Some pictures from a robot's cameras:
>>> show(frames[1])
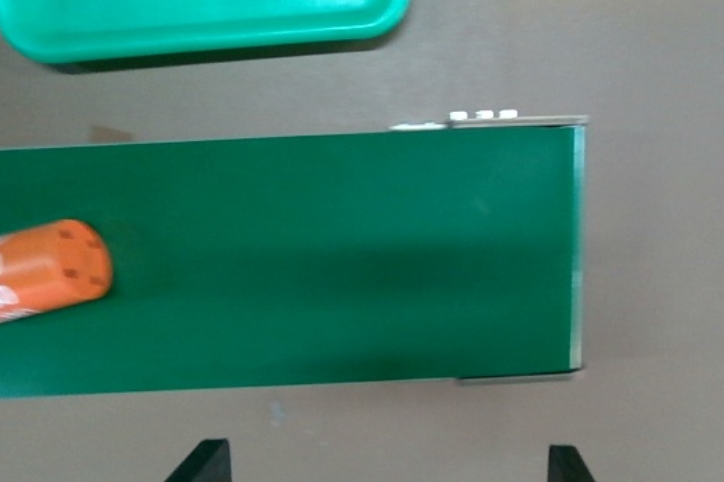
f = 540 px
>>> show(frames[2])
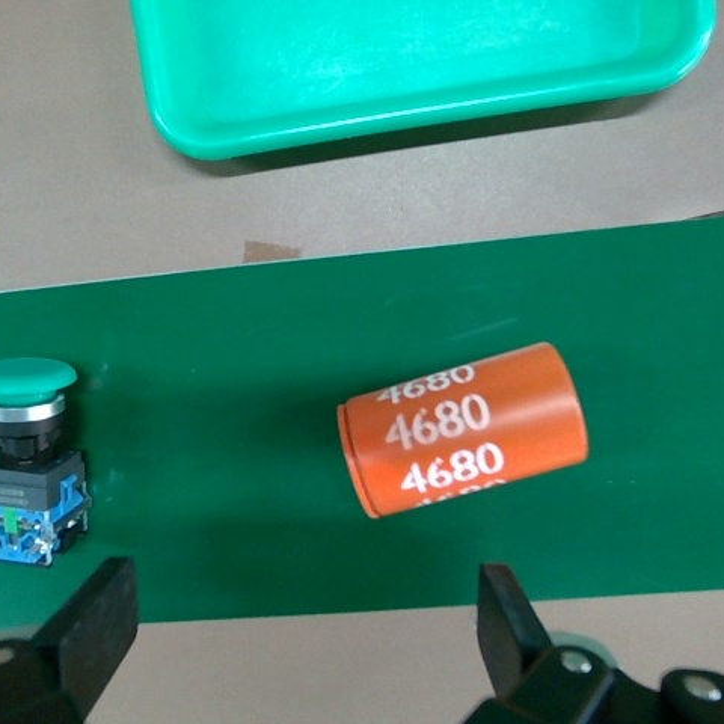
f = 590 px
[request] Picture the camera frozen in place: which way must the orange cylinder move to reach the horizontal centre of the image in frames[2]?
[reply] left
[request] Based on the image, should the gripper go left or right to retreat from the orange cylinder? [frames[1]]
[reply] right
